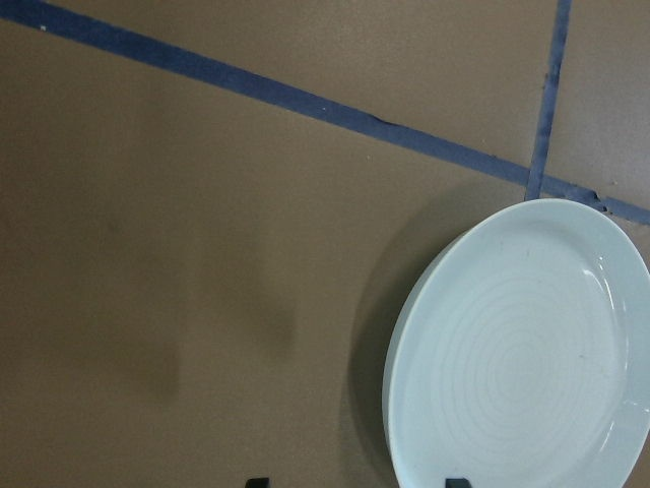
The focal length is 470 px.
Q1. Tell me the distance from the viewpoint to the surface at 114,251. Use cm. Leave out the unit.
A1. 17.3

Q2. Based on this photo, what's the distance between the surface at 639,26 and the surface at 171,313, in cm? Leave out the unit.
A2. 30.9

Q3. Answer this for the image: the surface at 182,464 closer to the camera than the surface at 536,102?
A3. yes

Q4. Find the distance between the surface at 171,313 and the camera. Use cm. Leave out the unit.
A4. 18.3

